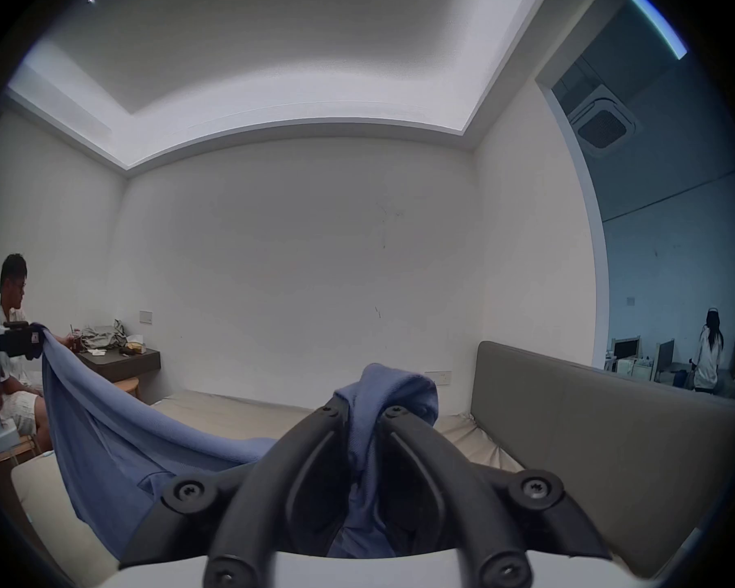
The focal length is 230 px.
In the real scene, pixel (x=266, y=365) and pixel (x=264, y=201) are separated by 3.5 feet, point to point.
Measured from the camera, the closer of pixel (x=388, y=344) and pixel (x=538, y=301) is pixel (x=538, y=301).
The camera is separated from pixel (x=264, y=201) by 4.5 feet.
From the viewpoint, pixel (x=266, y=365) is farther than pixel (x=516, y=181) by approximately 1.0 feet.
